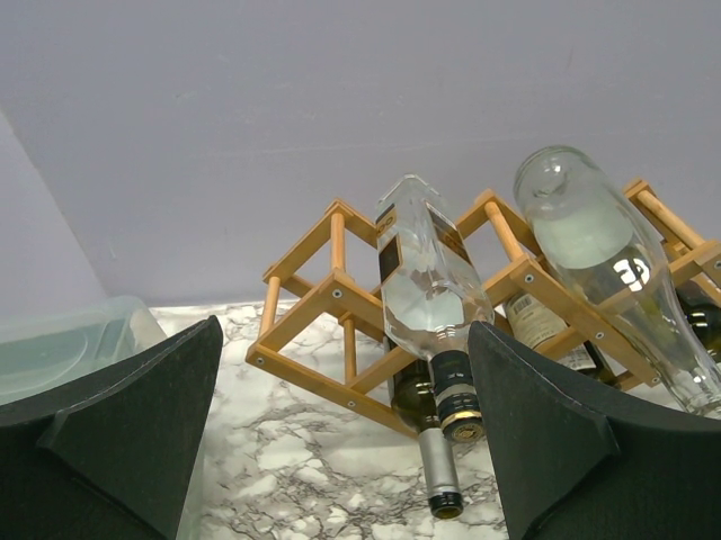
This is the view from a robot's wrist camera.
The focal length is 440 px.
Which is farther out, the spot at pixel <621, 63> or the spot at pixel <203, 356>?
The spot at pixel <621, 63>.
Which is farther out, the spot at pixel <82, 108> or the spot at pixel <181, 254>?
The spot at pixel <181, 254>.
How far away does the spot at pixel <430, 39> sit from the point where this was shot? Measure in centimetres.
48.0 centimeters.
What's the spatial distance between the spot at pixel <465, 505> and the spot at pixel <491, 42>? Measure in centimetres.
48.9 centimeters.
